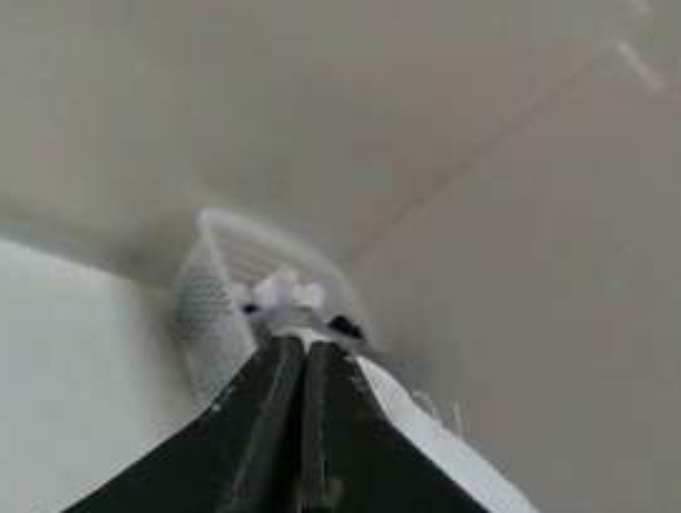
Q: Can you estimate how far pixel (501, 380) is from pixel (332, 46) in m? Just the number.
A: 0.383
Q: Give me the depth of pixel (579, 318). (in m) Just the number.
A: 0.973
Q: Pixel (21, 101) vs pixel (501, 380), which is nearer the lens?
A: pixel (21, 101)
Q: Note to self: check how much farther pixel (528, 297) is from the camera than pixel (1, 104). (in m) Just the number.
A: 0.221
Q: How far is pixel (332, 46) from me, looking through this camera in m? Just the number.
A: 0.875
Q: Estimate the distance from the camera to pixel (654, 26). (in m) Just the number.
A: 1.002
